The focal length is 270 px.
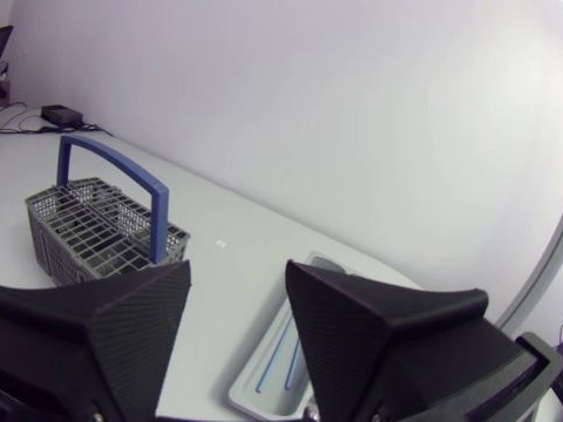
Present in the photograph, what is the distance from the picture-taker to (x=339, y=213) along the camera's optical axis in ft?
2.496

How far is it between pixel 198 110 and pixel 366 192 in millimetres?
565

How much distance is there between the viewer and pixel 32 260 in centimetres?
28.9

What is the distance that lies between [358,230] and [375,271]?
0.441ft

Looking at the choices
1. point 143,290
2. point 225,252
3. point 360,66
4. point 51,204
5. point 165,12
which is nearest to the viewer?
point 143,290

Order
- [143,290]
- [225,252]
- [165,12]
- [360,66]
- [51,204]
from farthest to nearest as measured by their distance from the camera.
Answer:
[165,12]
[360,66]
[225,252]
[51,204]
[143,290]

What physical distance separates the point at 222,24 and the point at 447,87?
677mm

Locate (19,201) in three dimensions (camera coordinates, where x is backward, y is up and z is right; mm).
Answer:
(-371, 13, -567)

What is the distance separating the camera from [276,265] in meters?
0.563

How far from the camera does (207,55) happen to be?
70.1cm

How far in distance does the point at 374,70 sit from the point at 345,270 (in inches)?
19.82

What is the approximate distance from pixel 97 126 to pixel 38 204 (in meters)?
0.866

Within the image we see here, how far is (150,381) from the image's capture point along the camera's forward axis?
71 millimetres

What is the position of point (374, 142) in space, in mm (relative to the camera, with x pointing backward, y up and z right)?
(-670, 179, 254)

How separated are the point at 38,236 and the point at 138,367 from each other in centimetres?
35.0

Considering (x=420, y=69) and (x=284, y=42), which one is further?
(x=284, y=42)

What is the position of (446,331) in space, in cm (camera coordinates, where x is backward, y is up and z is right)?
(-5.4, -3.1, 4.3)

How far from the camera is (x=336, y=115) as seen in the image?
0.674m

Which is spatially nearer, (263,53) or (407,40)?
(407,40)

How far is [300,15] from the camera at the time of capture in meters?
0.595

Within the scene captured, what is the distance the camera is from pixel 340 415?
0.226ft

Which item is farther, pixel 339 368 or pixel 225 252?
pixel 225 252

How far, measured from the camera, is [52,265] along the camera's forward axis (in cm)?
26.5
